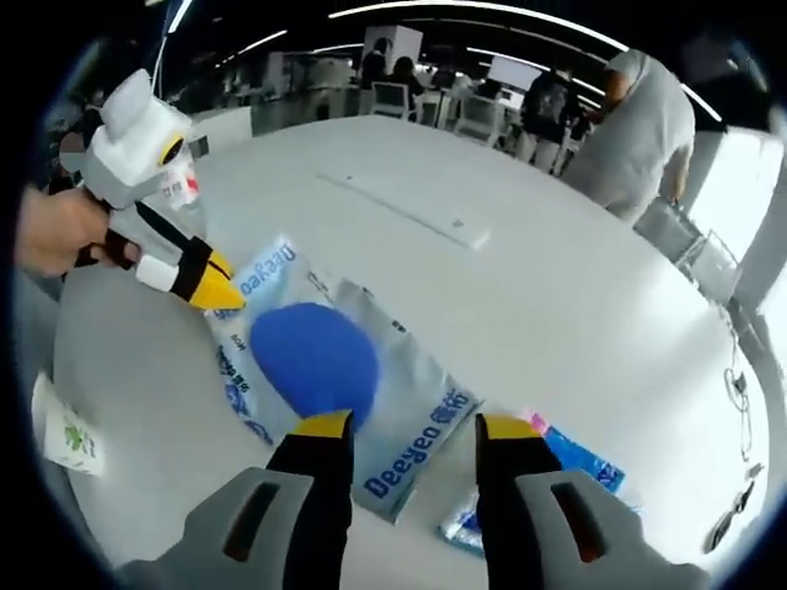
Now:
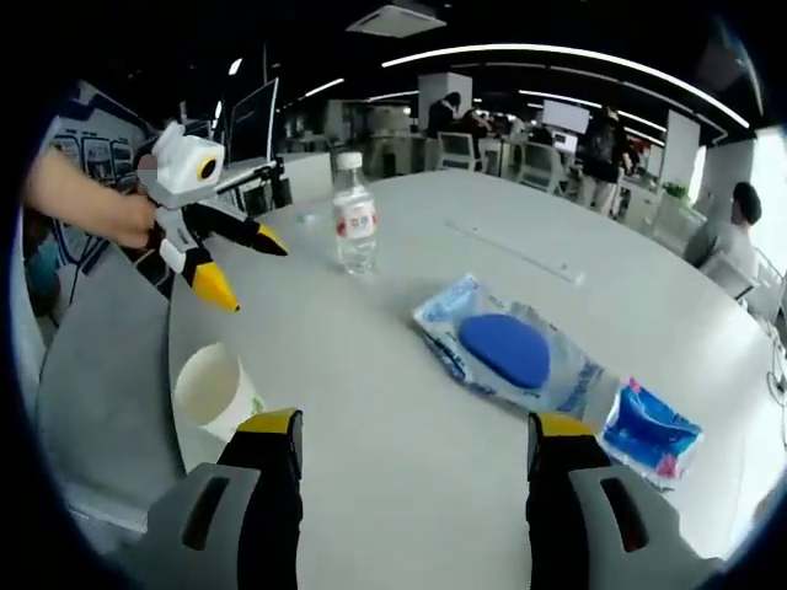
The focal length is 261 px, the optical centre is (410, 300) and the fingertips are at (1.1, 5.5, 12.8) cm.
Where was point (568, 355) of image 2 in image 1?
[417, 377]
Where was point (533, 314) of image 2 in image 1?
[368, 300]
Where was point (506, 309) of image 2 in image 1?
[330, 293]
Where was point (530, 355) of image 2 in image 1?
[347, 376]
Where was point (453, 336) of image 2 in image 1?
[240, 341]
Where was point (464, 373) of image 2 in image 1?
[244, 402]
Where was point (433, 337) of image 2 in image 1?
[217, 343]
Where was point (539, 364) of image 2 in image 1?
[359, 391]
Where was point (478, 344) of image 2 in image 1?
[270, 356]
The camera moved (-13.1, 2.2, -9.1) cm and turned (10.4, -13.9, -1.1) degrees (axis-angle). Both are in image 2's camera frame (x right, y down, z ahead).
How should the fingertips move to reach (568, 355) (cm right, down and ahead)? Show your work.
In image 1: (417, 377)
Lens distortion: too large to triangulate
Estimated depth ~ 24.5 cm
Right of the camera ~ 17.4 cm
Down from the camera ~ 6.1 cm
From the fingertips = (right, down, depth) - fingertips = (17.4, 6.1, 24.5) - (1.1, 5.5, 12.8) = (16.3, 0.6, 11.7) cm
If I closed now, would that point be between the fingertips? no
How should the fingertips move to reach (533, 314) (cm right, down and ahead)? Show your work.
In image 1: (368, 300)
Lens distortion: too large to triangulate
Estimated depth ~ 28.8 cm
Right of the camera ~ 14.7 cm
Down from the camera ~ 1.6 cm
From the fingertips = (right, down, depth) - fingertips = (14.7, 1.6, 28.8) - (1.1, 5.5, 12.8) = (13.6, -3.9, 16.0) cm
If I closed now, would that point be between the fingertips? no
